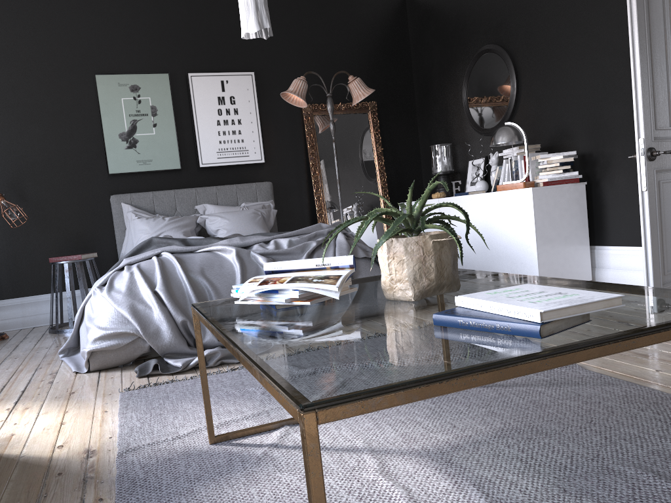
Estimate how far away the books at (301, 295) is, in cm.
194.7
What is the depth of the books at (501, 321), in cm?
130.3
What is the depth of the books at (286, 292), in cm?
193.2
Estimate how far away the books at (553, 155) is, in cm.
499.6
